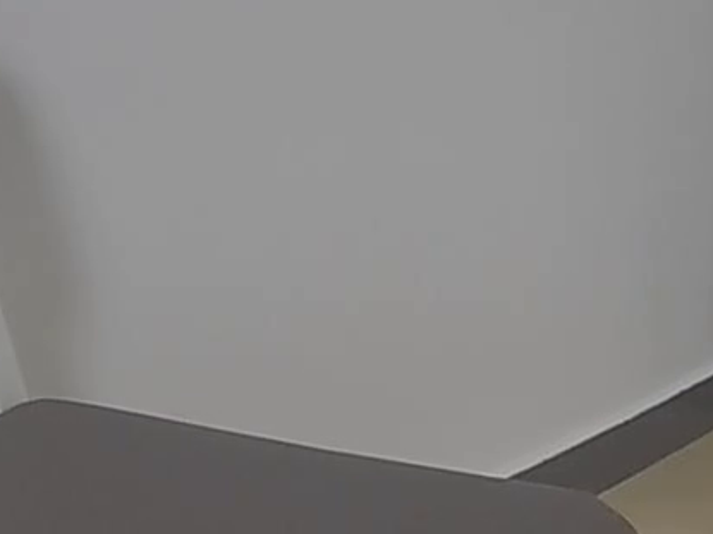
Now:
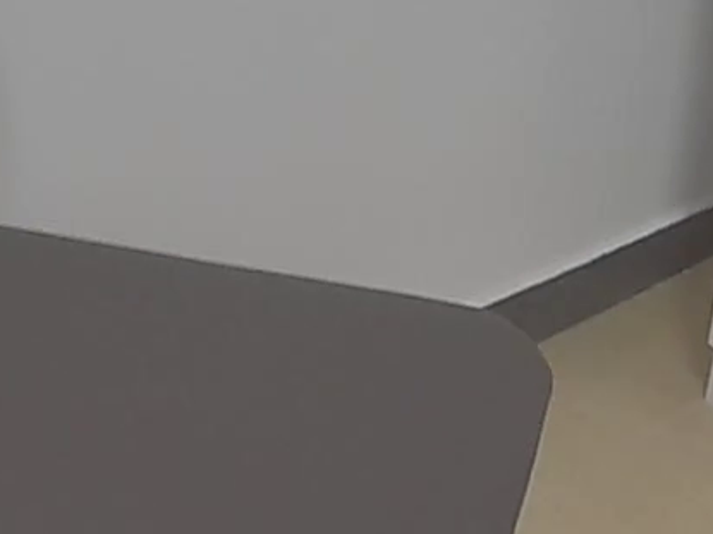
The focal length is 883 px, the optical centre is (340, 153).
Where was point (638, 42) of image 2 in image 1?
[706, 182]
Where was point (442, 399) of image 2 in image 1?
out of view
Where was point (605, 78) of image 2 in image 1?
[675, 220]
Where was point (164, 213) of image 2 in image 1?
[251, 378]
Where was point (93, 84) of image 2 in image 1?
[182, 257]
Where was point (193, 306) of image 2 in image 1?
[301, 496]
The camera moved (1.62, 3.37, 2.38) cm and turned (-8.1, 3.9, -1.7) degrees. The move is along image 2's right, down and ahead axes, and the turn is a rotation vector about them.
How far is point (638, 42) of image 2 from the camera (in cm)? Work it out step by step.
Same point in image 1: (706, 182)
Lens distortion: too large to triangulate
Estimated depth ≈ 101.3 cm
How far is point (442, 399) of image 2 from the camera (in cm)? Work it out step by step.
Same point in image 1: out of view, so can't triangulate
Estimated depth ≈ 33.4 cm
